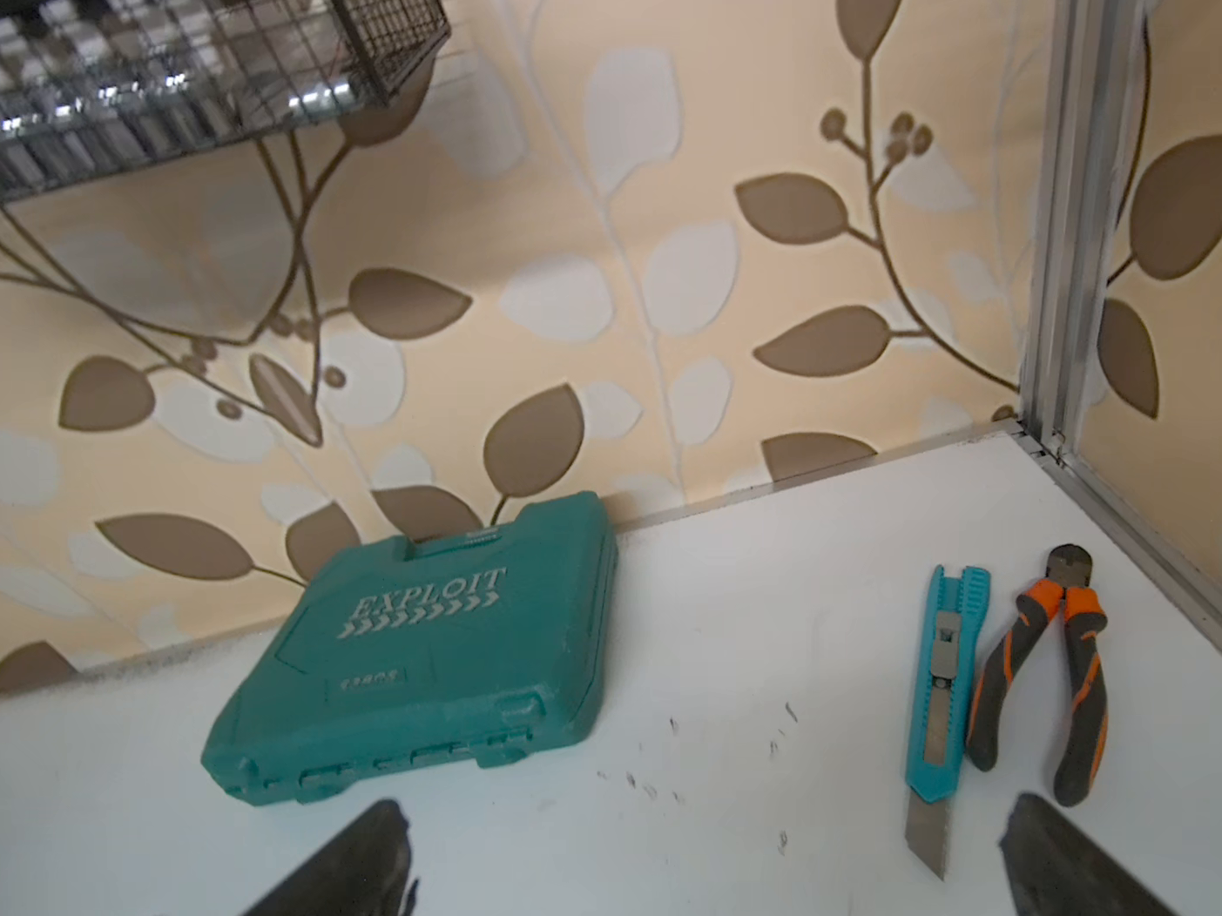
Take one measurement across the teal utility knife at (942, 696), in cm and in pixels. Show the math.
Physical span ~ 16.7 cm
Opposite edges: (918, 857), (962, 573)
Span in the image = sqrt((962 - 918)**2 + (857 - 573)**2) = 287 px
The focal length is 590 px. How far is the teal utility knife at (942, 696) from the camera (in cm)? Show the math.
Distance = focal length * physical span / span in the image = 590 * 16.7 / 287 = 34.3 cm
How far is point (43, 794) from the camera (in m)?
0.445
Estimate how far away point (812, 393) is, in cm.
49.6
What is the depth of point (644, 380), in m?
0.478
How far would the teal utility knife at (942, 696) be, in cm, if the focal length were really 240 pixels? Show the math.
Distance = focal length * physical span / span in the image = 240 * 16.7 / 287 = 14.0 cm
